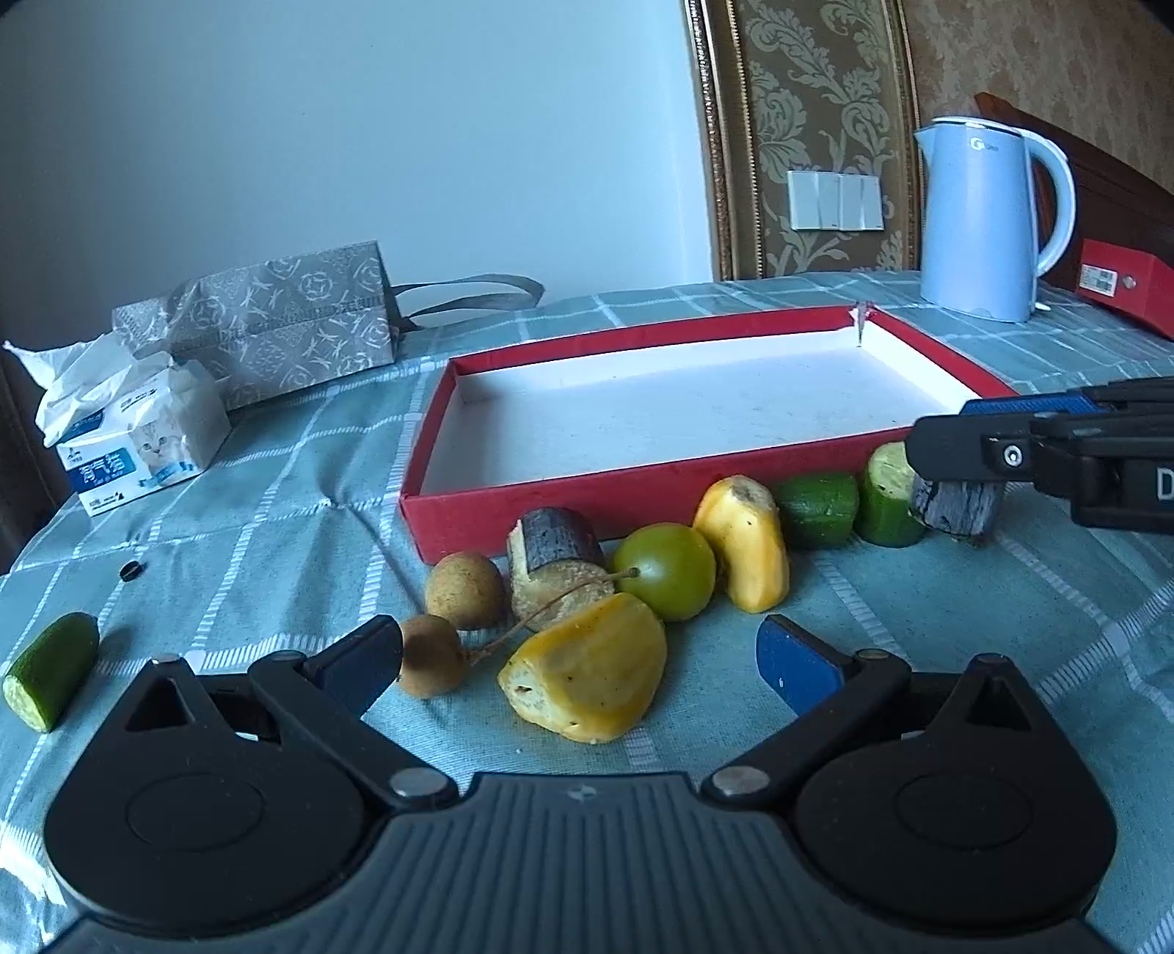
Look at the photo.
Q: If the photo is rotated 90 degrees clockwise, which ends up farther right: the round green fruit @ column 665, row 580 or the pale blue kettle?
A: The pale blue kettle.
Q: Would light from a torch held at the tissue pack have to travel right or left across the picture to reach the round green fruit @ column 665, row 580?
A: Right.
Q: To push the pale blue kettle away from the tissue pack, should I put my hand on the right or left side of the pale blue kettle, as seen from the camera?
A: Left.
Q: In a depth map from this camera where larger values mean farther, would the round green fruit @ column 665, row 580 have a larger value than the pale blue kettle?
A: No.
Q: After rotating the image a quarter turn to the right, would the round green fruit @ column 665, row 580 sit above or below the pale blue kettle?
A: Above.
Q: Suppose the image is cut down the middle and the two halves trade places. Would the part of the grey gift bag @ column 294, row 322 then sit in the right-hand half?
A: Yes.
